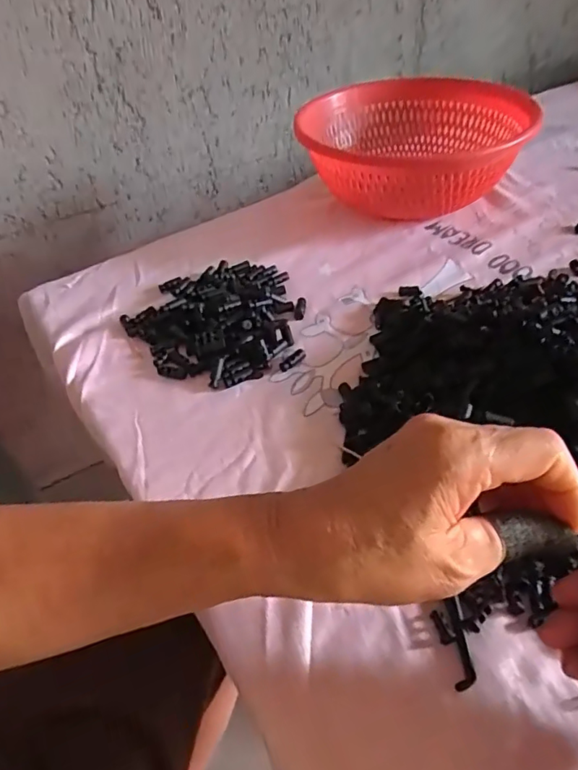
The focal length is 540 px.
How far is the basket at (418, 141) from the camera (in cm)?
63.0
